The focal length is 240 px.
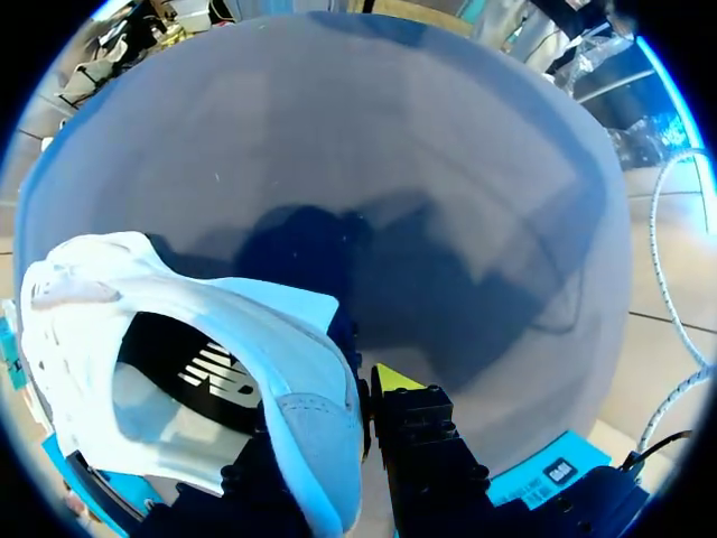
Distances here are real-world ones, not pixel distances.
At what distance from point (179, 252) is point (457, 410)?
285mm

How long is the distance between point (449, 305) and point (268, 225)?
0.152 m

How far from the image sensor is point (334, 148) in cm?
16.1

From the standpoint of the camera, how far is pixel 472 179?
0.177 metres

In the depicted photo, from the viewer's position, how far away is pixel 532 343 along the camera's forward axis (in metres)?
0.198

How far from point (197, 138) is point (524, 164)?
319mm

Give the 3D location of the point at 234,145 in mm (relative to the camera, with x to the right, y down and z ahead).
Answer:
(-97, -102, 150)

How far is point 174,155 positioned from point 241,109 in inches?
2.83

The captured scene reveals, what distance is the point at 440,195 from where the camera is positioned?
6.85 inches

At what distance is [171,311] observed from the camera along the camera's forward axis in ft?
0.248

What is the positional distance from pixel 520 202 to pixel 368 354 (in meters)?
0.203

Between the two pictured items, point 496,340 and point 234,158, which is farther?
point 496,340

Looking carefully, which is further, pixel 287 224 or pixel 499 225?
pixel 499 225

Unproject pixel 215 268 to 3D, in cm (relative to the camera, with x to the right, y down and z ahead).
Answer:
(-10.5, -0.4, 15.5)

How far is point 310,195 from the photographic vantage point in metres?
0.161

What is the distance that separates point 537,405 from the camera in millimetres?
210

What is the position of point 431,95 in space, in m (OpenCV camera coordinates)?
(0.071, -0.168, 0.168)

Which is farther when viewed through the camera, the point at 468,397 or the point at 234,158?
the point at 468,397

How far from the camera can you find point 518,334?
0.193 meters

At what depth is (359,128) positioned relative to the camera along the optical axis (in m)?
0.162

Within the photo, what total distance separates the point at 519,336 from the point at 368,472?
0.686ft
